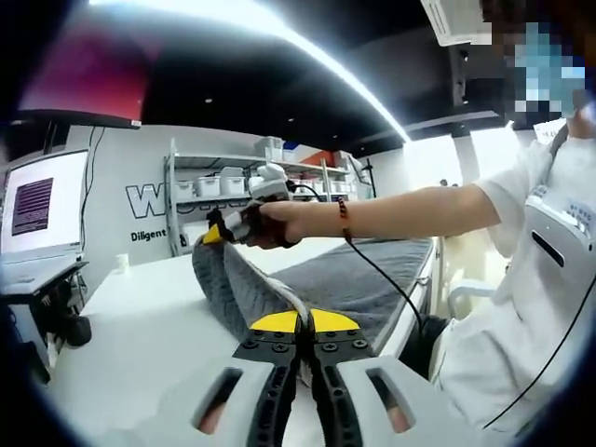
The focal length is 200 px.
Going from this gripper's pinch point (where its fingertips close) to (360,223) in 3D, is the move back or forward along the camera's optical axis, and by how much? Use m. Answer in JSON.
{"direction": "forward", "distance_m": 0.156}

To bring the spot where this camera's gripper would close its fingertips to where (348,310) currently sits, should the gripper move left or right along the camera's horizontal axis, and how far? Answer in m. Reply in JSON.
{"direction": "right", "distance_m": 0.066}

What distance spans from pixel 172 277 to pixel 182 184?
1981 mm

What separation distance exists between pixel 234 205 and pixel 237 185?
0.719 m

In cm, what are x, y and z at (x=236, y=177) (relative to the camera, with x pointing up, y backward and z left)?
(60.6, -246.6, 86.3)

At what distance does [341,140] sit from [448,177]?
10.282ft

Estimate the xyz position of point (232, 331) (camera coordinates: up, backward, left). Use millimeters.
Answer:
(-142, -218, 90)

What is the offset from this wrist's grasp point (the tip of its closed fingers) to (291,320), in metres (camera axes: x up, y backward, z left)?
(-0.001, 0.030, 0.003)

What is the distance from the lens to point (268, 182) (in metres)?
0.337

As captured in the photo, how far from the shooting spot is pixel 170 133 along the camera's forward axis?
2.295m

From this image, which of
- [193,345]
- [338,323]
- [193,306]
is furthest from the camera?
[193,306]

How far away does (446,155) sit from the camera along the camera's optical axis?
4110 mm

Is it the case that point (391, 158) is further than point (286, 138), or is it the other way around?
point (391, 158)

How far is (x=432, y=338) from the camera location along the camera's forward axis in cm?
28.5

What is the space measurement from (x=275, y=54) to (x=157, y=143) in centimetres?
202.1

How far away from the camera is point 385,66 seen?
2.033m

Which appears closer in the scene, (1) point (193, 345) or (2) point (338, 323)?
(2) point (338, 323)

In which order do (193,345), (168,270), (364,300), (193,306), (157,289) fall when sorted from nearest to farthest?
(193,345) → (364,300) → (193,306) → (157,289) → (168,270)

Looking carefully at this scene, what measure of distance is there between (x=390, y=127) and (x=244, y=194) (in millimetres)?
3917

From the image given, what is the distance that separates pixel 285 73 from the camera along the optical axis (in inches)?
81.08

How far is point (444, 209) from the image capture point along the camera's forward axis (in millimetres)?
238

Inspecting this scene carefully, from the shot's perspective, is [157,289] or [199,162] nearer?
[157,289]

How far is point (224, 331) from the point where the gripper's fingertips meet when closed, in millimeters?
169

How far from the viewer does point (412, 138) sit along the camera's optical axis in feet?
14.697

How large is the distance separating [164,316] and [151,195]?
8.645ft

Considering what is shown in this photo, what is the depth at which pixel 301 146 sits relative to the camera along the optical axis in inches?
174.43

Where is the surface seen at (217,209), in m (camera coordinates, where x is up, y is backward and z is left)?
(0.188, -2.625, 1.191)
